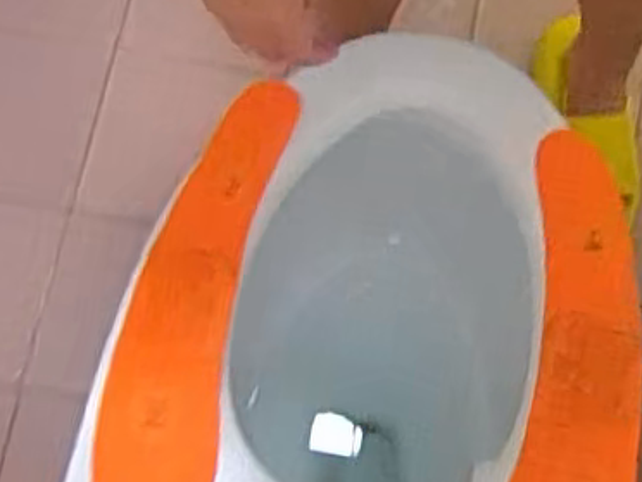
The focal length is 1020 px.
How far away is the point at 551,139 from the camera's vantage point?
2.341ft

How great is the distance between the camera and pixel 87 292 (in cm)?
118.8

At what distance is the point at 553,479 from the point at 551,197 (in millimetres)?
194

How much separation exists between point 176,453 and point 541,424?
239 mm

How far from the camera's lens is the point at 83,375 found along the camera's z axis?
1.166 metres

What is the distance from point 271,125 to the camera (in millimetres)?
727

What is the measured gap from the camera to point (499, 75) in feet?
2.407

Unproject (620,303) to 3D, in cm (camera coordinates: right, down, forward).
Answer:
(20.1, 4.2, 67.7)

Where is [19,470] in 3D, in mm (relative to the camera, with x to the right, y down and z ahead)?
(-330, 252, 1116)

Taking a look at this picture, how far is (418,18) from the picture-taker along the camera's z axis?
1.253 metres

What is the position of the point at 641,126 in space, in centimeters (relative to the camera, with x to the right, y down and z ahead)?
(36.5, -13.0, 115.5)

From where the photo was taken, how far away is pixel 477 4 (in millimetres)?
1230

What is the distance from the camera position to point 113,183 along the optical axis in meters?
1.223

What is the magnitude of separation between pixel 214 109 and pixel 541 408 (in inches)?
28.61

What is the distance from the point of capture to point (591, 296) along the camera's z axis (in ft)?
2.234

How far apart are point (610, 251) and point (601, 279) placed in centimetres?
2.1

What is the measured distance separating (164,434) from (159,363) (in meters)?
0.047
